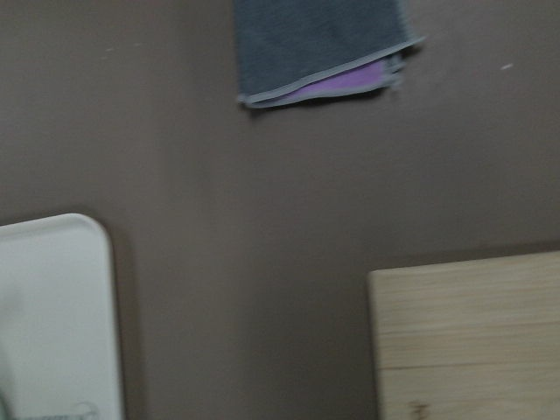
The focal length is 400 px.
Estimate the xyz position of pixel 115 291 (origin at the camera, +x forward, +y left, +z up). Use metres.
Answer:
(0.335, 0.138, -0.069)

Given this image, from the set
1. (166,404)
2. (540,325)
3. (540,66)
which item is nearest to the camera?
(540,325)

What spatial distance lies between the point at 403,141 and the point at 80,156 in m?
0.27

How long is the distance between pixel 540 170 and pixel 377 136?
10.9 centimetres

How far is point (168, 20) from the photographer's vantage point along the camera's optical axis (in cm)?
34.3

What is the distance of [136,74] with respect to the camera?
0.35 meters

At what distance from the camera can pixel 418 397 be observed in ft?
0.87

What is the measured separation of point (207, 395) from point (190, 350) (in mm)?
37

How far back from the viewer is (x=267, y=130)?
0.32 metres

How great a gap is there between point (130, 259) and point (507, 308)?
11.02 inches

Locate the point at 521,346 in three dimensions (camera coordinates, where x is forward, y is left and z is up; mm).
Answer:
(251, -150, -86)

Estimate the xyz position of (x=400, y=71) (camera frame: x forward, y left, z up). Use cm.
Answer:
(29.4, -8.7, 10.0)

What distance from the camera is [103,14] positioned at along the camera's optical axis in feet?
1.18

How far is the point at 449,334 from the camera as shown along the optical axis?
26.2 centimetres

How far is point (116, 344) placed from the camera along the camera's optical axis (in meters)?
0.33

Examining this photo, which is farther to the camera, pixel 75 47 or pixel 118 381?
pixel 75 47

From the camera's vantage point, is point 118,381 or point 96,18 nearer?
point 118,381

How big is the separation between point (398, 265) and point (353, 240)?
0.119 ft

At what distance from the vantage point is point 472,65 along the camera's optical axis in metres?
0.28

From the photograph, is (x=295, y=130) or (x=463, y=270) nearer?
(x=463, y=270)

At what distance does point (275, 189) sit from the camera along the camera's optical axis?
0.31 meters

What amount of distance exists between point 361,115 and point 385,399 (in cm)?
19.9

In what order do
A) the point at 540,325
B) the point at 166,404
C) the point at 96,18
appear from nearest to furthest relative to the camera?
the point at 540,325
the point at 166,404
the point at 96,18
